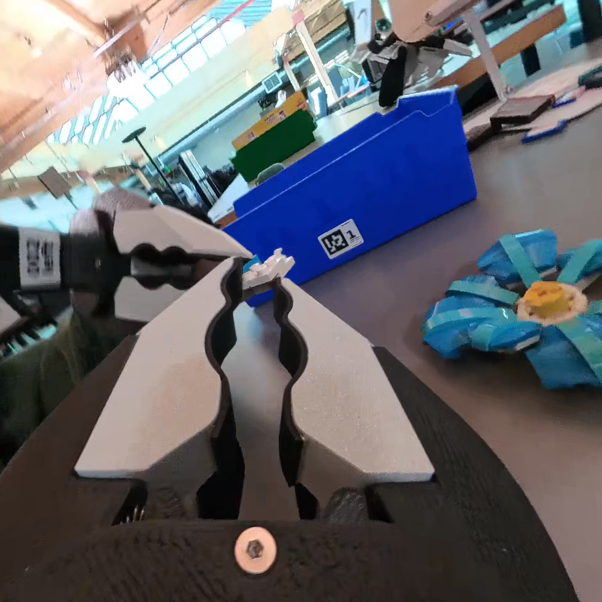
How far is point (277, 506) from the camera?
0.18m

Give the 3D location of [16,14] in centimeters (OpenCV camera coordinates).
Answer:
(-315.6, -317.1, 359.6)

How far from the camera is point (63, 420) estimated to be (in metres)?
0.07

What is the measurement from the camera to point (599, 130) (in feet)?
1.18

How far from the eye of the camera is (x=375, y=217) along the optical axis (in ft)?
1.22

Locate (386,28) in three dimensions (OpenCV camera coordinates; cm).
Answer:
(21.1, -70.3, 95.9)

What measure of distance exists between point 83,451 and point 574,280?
23.0cm

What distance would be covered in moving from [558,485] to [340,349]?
0.353 ft

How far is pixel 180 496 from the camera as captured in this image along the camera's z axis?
0.220 feet

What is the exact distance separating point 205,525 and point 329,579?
0.061 ft

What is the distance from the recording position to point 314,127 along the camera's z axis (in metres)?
1.12

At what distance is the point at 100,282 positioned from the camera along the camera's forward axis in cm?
20.5

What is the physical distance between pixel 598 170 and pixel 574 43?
3.300 feet

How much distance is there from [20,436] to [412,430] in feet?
1.26

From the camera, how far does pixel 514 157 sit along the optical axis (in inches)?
16.09

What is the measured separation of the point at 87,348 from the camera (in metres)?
0.32

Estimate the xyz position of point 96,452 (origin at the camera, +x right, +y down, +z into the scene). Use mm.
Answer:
(-39, 29, 63)
